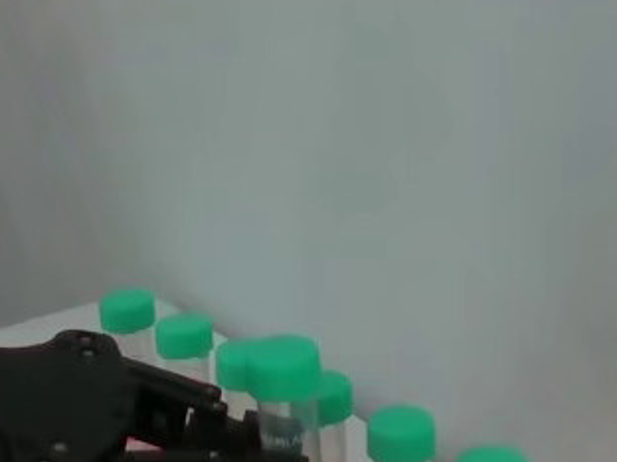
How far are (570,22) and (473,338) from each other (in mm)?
136

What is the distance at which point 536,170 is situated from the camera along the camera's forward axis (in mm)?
426

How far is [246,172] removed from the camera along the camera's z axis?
0.571 meters

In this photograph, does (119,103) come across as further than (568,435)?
Yes

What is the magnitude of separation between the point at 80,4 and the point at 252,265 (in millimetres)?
182

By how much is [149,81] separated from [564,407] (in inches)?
11.35

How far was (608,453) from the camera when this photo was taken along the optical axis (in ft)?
1.406

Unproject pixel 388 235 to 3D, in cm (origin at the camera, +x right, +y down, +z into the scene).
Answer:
(3.3, 0.2, 49.9)

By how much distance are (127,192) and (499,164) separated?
28.2 cm

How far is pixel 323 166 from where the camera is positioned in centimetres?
52.3

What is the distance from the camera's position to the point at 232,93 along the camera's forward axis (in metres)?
0.564

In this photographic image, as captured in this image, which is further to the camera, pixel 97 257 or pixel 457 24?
pixel 97 257

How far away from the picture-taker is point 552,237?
0.428 metres

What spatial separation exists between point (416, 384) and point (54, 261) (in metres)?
0.326

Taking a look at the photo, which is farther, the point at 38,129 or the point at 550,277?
the point at 38,129

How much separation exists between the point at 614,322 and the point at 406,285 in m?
0.106

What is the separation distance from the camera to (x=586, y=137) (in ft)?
1.331

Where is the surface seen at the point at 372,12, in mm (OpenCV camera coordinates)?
(26, -87, 475)

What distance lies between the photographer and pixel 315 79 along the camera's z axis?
512 mm

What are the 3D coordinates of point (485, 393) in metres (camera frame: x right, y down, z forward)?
(0.070, 0.065, 0.473)

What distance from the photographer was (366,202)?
19.89 inches
